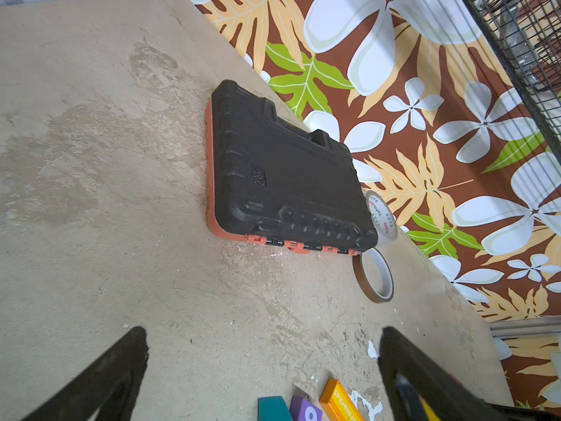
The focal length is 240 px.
Operator: Range to the tool case at 284,192?
[A] 141 mm
[B] 272 mm
Robot: [B]
Operator: For alignment with the magenta block at 305,407, how should the TCP move across and up or down in its own frame?
[A] right: 41 mm, down: 174 mm
[B] left: 41 mm, down: 174 mm
[C] right: 41 mm, up: 174 mm
[D] left: 41 mm, up: 174 mm
Robot: [A]
Operator: how much further does the gripper need to advance to be level with the magenta block at 305,407
[A] 33 mm
[B] 61 mm
[C] 18 mm
Robot: [B]
Operator: Sideways distance, fingertips to the tool case at 284,192?
[A] right: 27 mm
[B] left: 27 mm
Robot: [A]
